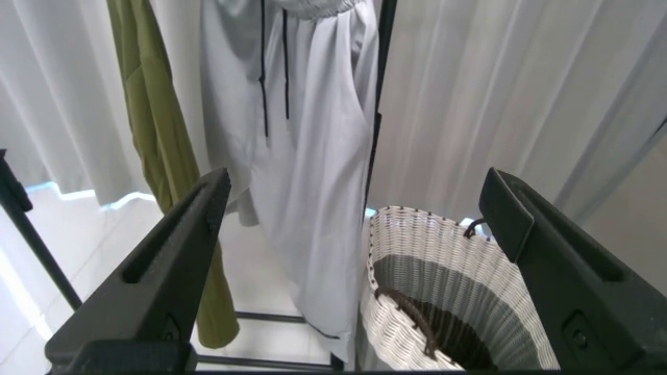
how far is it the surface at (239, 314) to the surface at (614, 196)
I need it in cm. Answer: 135.7 cm
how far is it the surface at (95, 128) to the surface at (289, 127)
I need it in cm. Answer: 114.8 cm
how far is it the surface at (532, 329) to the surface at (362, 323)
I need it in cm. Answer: 37.6 cm
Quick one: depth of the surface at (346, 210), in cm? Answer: 46.5 cm
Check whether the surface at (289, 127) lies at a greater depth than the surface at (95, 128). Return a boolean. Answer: false
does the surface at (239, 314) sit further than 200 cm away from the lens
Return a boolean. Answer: false
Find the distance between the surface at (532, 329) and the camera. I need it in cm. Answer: 72.5 cm
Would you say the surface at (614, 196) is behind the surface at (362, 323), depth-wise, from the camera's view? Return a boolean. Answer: true
